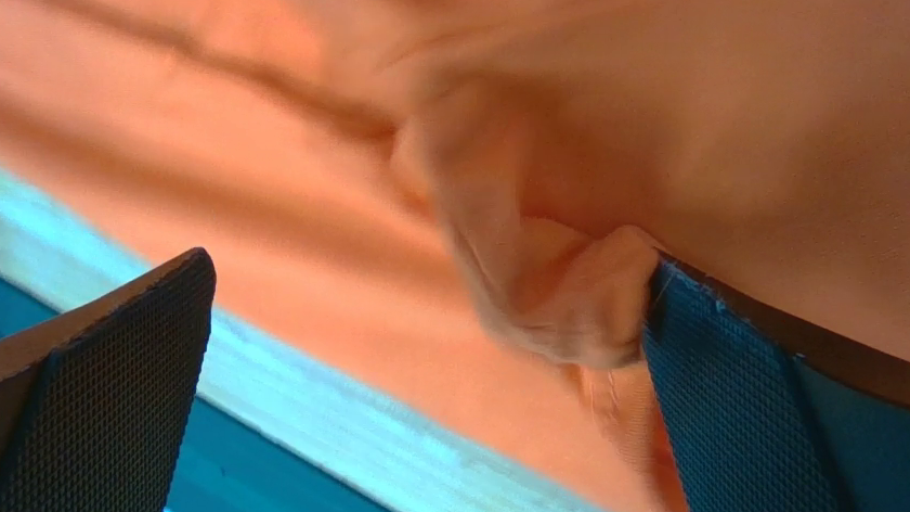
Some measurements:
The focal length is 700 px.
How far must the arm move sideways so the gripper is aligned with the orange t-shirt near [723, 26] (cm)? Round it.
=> That's 6 cm right.
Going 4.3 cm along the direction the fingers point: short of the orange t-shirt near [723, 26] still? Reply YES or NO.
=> NO
